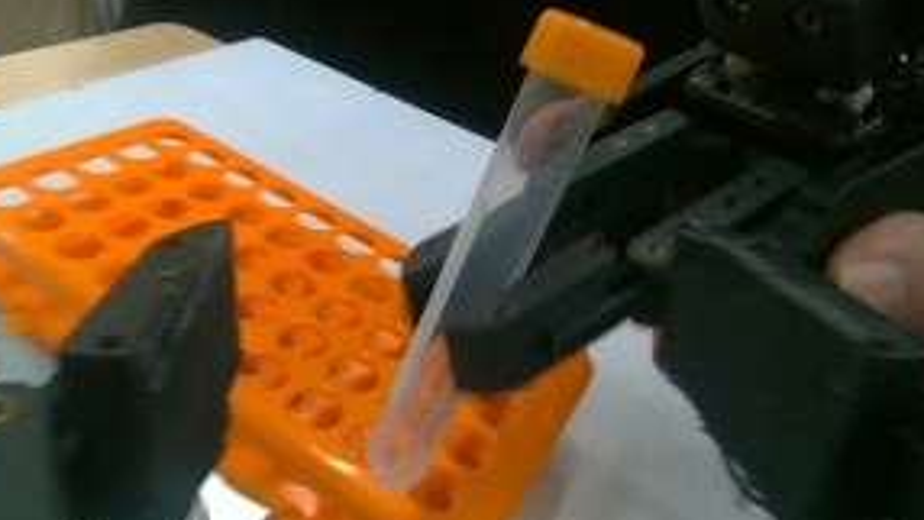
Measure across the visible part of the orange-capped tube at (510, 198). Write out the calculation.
True span: about 10.7 cm
Opposite edges: (372, 475), (596, 28)
Span in the image = sqrt((596 - 372)^2 + (475 - 28)^2) = 500 px
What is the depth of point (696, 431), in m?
0.328
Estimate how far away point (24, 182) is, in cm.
28.8
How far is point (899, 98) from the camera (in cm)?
16.8
